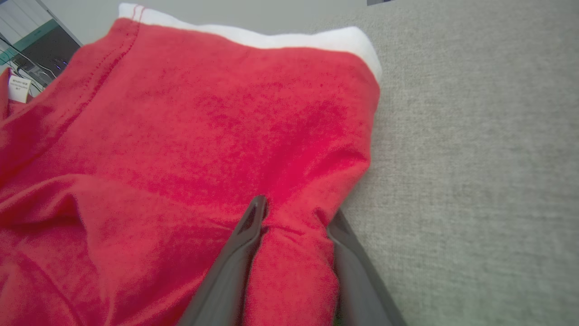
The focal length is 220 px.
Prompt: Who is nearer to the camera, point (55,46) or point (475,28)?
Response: Point (475,28).

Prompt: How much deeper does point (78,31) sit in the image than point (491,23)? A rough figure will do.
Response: 25 inches.

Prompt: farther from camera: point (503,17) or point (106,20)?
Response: Point (106,20).

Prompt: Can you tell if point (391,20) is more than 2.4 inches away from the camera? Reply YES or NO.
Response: YES.

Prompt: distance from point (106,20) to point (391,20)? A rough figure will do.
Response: 38 inches.

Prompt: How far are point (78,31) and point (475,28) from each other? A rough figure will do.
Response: 45 inches.

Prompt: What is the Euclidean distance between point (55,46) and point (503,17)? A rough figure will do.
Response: 91 inches.

